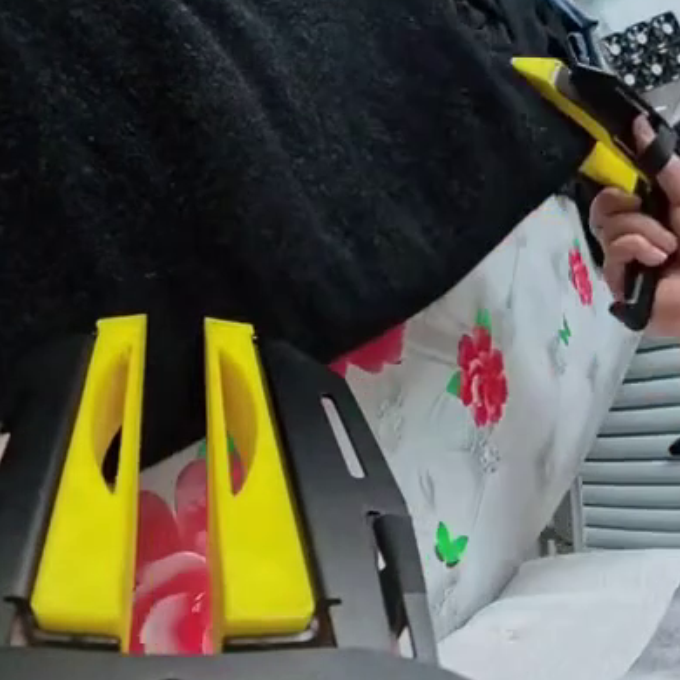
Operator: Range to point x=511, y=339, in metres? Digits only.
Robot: 0.465
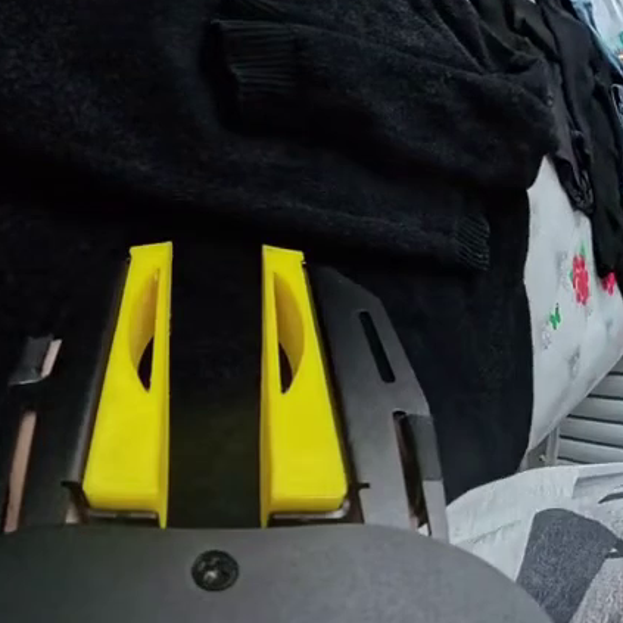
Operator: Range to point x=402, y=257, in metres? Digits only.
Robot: 0.319
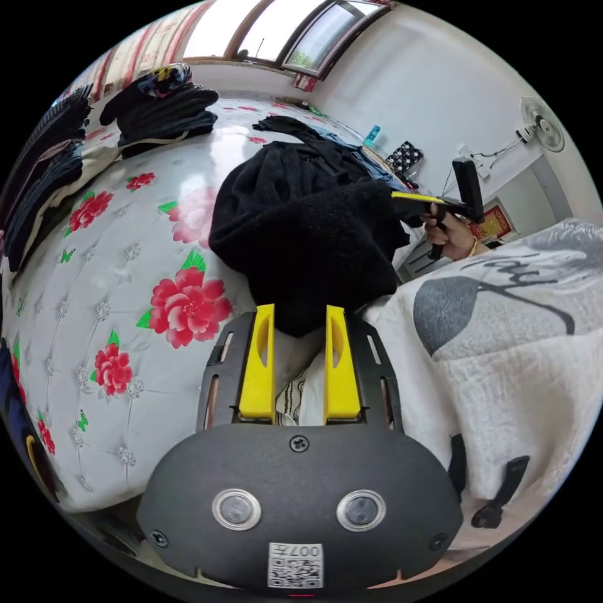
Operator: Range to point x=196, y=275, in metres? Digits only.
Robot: 0.274
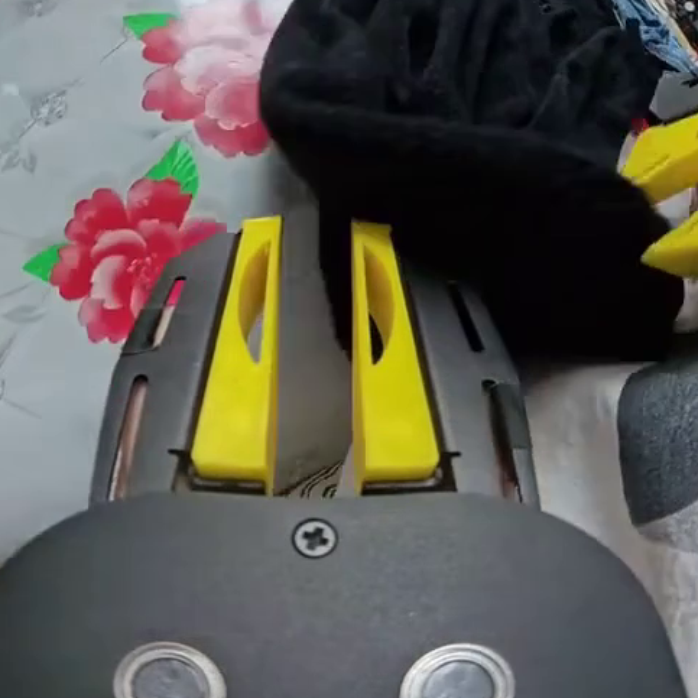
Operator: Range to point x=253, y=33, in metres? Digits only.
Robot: 0.313
